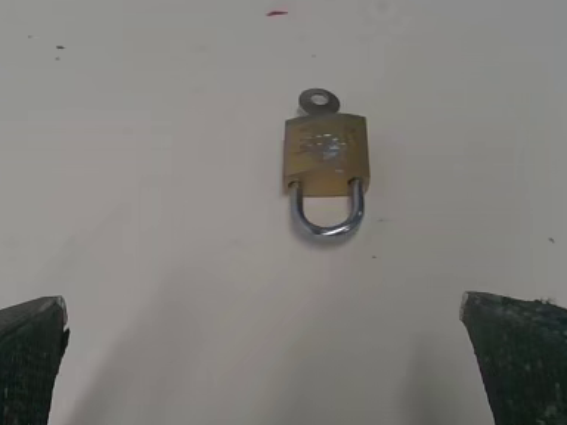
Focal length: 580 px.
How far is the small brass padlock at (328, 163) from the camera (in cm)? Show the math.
Physical size ≈ 2.3 cm
Edges: (284, 163), (368, 163)
Size in pixels = 368 − 284 = 84 px
Distance from the camera = focal length × physical size ÷ size in pixels = 580 × 2.3 ÷ 84 = 15.9 cm
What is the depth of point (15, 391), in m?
0.079
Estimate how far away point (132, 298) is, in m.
0.151
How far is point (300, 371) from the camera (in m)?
0.134
